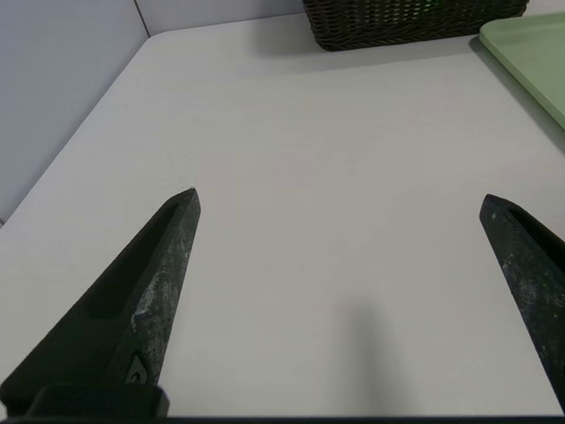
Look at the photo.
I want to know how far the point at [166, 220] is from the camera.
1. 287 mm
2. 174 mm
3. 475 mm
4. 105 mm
4. 105 mm
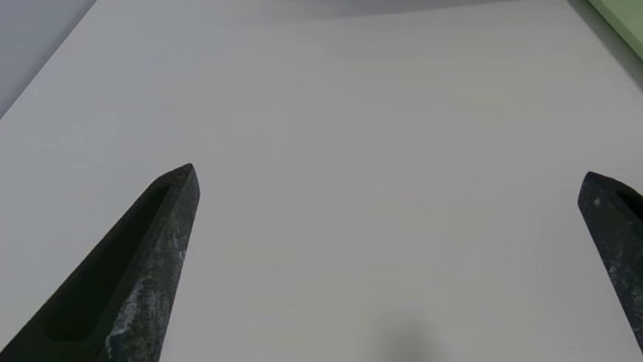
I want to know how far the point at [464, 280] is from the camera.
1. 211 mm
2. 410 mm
1. 211 mm
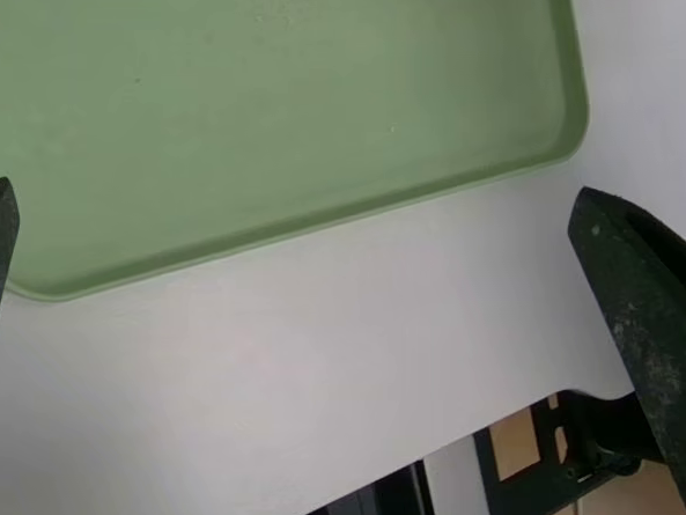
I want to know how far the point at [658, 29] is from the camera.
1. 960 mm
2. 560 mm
2. 560 mm
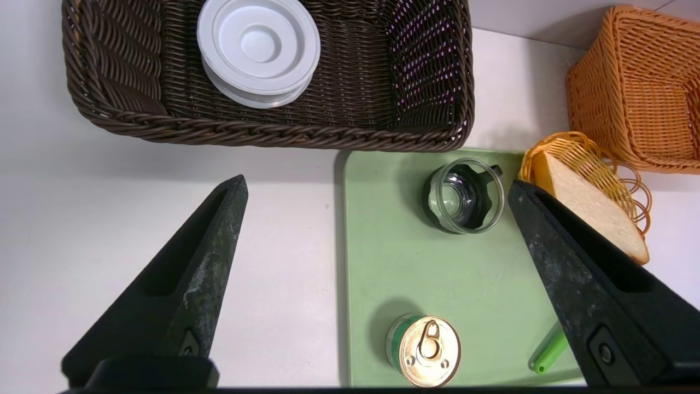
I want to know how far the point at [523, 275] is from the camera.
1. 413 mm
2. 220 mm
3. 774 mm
1. 413 mm
